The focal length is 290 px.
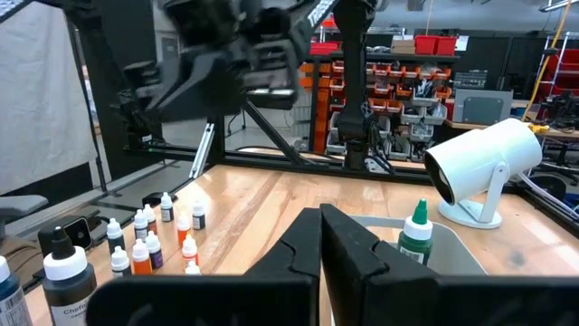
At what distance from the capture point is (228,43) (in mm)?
282

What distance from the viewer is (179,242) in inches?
16.60

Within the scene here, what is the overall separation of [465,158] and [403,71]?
1761 mm

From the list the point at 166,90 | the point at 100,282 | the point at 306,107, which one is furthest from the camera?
the point at 306,107

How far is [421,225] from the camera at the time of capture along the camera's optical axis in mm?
302

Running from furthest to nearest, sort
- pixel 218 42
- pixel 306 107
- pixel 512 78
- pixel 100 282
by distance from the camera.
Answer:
pixel 512 78 > pixel 306 107 > pixel 100 282 > pixel 218 42

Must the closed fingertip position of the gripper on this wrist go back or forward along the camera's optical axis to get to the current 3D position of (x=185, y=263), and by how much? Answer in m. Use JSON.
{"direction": "forward", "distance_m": 0.257}

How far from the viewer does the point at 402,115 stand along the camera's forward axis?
2107 mm

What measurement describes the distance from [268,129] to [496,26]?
428.5 cm

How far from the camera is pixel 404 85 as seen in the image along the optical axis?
6.837ft

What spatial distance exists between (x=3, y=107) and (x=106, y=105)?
73.7cm

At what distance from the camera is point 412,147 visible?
2.160 metres

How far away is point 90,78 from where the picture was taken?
2279 millimetres

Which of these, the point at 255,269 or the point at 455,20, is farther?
the point at 455,20

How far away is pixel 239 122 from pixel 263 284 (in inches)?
191.41

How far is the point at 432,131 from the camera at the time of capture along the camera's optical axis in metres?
2.079

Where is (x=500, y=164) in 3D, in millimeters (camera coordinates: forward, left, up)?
(460, -332, 0)

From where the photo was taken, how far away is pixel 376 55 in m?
2.097

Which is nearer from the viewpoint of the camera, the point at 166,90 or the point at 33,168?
the point at 166,90

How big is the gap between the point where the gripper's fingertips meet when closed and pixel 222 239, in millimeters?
363

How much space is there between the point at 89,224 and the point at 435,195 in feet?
2.093

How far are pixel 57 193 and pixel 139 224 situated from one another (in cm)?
224.5

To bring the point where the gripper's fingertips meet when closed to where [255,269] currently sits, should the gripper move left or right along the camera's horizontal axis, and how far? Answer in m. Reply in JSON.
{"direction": "left", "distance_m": 0.018}

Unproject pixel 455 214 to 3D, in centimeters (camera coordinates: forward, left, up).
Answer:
(52.7, -29.8, -9.0)

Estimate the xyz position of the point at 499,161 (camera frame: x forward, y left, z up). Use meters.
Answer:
(0.464, -0.334, 0.004)

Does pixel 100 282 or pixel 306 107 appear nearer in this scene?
pixel 100 282

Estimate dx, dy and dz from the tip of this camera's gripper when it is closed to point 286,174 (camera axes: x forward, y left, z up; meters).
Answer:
(0.612, 0.021, -0.006)
